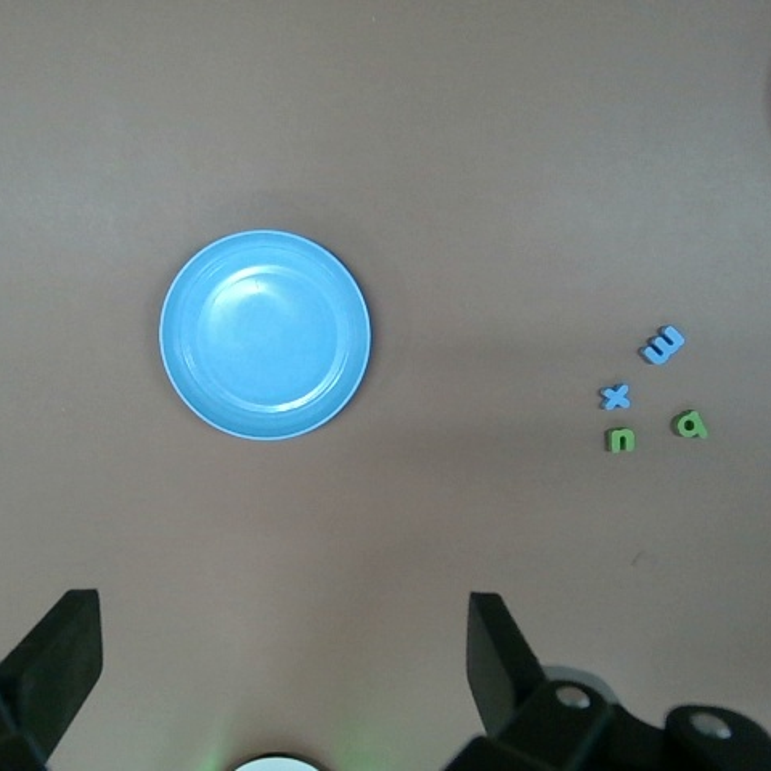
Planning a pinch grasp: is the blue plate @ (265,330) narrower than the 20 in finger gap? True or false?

true

